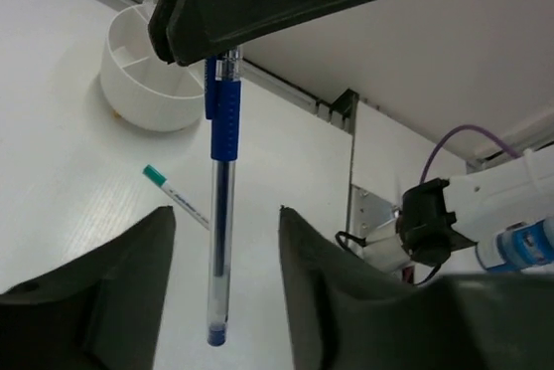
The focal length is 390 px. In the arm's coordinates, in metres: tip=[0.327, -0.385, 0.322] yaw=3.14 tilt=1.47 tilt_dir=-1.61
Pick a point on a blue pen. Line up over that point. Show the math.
Blue pen: at (221, 68)
Where the gripper would land: (217, 222)
Gap right in the picture ~ -0.015 m
Gap up in the picture ~ 0.032 m
Picture right, in the arm's axes = (cos(yaw), sin(yaw)) = (cos(3.14), sin(3.14)) = (-1.000, 0.002)
Picture up, in the arm's axes = (-sin(yaw), cos(yaw)) = (-0.002, -1.000)
Move = gap right * picture right + gap up * picture up = -0.015 * (-1.000, 0.002) + 0.032 * (-0.002, -1.000) = (0.015, -0.032) m
Goal = tip + move = (0.327, -0.385) + (0.015, -0.032) = (0.342, -0.417) m
Distance to move = sqrt(0.015**2 + (-0.032)**2) = 0.035 m
Lined up before the move (within 0.02 m)? 0.035 >= 0.02, so no
